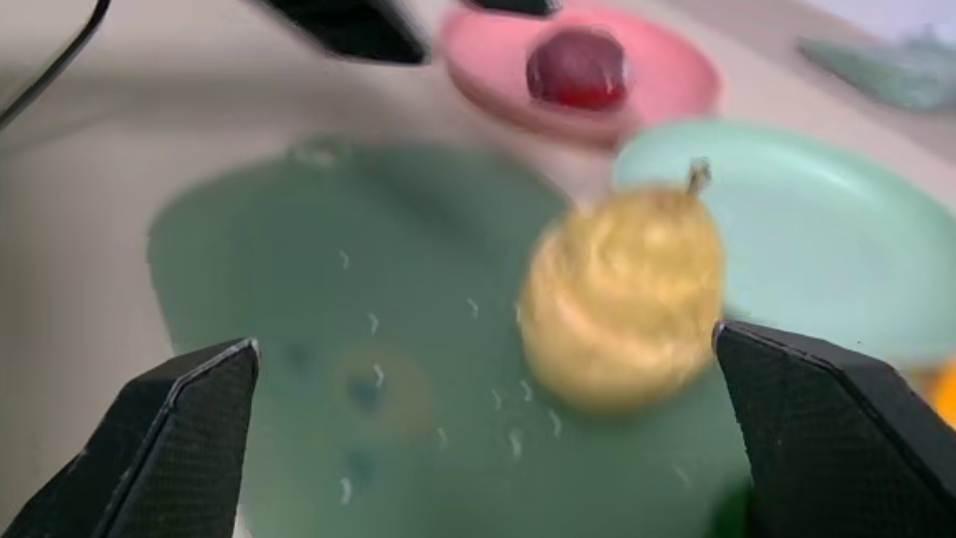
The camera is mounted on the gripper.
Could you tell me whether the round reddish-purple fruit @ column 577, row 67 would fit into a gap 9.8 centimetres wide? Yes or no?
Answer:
yes
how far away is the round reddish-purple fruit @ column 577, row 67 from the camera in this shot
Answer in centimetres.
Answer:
approx. 38.6 centimetres
